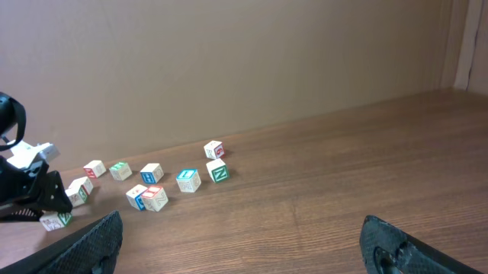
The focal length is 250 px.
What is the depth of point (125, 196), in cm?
48.0
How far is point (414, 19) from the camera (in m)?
0.55
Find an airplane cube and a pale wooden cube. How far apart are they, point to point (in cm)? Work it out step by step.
Airplane cube: at (188, 181), depth ≈ 43.5 cm
Pale wooden cube: at (55, 220), depth ≈ 42.6 cm
Gap in the image plane ≈ 24.1 cm
Depth gap = 43.5 − 42.6 = 0.9 cm
Straight-line distance = √(gap in the image plane² + depth gap²) = √(24.1² + 0.9²) = 24.1 cm
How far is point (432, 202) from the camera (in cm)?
31.2
